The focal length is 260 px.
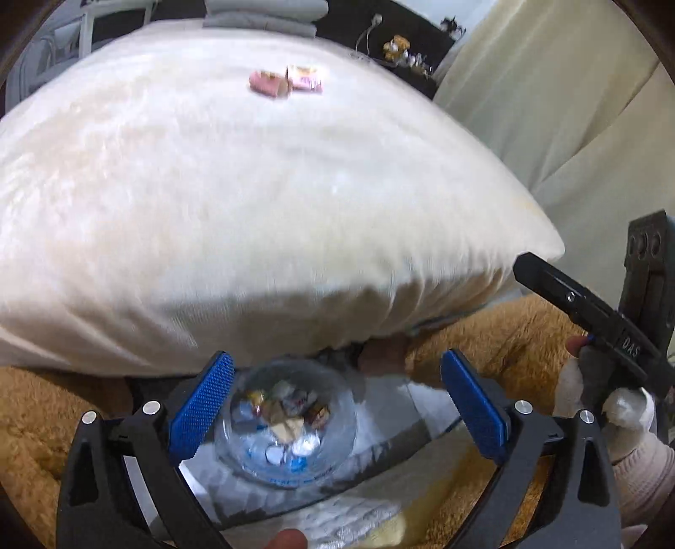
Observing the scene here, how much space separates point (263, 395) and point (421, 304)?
0.392 m

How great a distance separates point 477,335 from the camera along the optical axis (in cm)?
34.2

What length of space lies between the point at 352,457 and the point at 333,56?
110.9 centimetres

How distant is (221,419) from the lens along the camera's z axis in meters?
0.349

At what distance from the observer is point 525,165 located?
1065 mm

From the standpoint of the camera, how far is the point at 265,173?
200mm

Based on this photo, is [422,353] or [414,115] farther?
[414,115]

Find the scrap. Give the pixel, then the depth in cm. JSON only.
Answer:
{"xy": [267, 86], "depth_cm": 26.1}

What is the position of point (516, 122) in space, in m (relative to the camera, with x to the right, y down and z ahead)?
(1.057, -0.946, 1.059)

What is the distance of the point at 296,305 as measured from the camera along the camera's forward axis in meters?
0.189

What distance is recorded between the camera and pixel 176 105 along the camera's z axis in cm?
20.0

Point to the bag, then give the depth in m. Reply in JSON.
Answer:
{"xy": [287, 427], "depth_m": 0.470}

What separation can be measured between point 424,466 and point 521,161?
4.954 ft

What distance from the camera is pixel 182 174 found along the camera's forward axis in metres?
0.164

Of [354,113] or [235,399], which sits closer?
[354,113]

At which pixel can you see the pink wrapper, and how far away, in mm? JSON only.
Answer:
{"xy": [304, 78], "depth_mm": 306}

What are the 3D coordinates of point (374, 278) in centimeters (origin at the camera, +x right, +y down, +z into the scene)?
(2.9, -0.3, 21.4)

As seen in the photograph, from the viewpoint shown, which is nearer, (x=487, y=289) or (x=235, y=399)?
(x=487, y=289)

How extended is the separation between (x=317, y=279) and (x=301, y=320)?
42 mm

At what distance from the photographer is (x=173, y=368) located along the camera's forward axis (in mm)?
189
